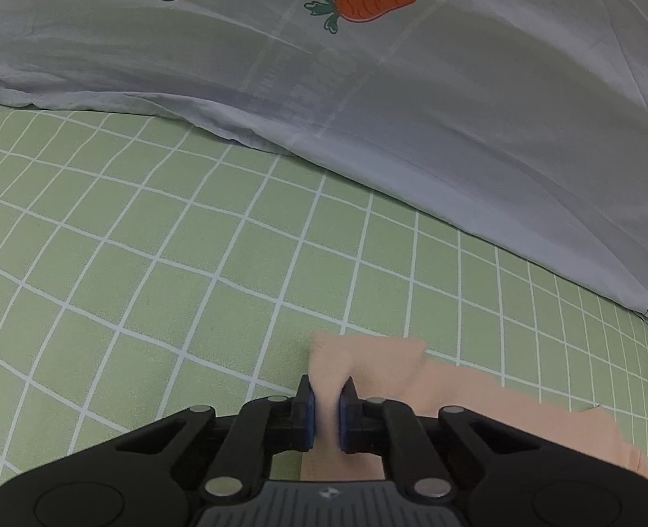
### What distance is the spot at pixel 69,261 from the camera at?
6.7 inches

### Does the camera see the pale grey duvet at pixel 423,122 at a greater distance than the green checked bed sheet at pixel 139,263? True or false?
true

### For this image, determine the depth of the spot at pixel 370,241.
9.3 inches

